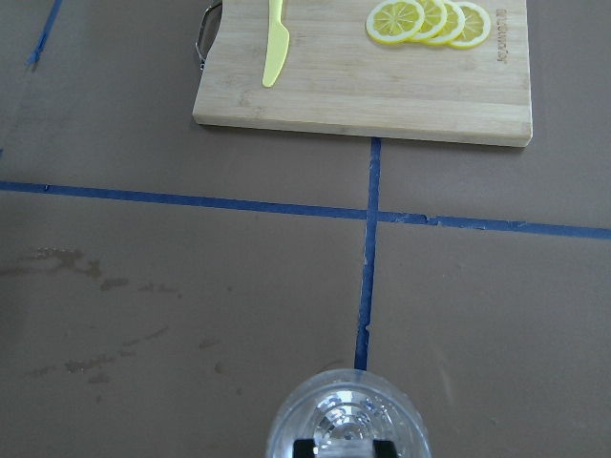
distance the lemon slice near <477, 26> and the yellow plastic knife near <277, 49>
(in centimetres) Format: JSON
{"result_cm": 20.7}
